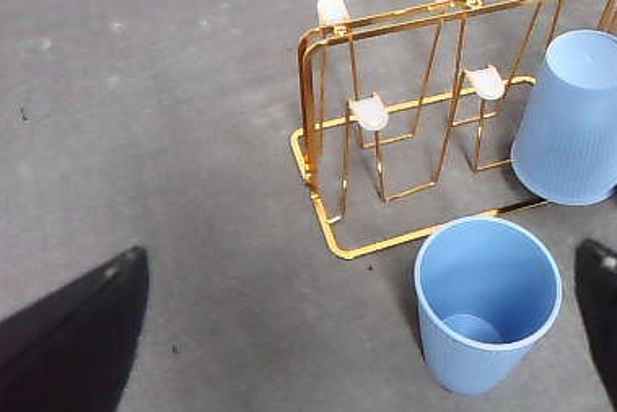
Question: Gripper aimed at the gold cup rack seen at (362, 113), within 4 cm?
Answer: no

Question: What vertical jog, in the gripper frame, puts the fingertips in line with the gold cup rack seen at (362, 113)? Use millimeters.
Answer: Move 85 mm down.

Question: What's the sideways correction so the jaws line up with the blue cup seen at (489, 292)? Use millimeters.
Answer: About 83 mm to the right.

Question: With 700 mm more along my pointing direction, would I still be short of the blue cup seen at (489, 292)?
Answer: no

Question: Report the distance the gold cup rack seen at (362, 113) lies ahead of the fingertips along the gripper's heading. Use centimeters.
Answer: Looks like 31.3 cm.

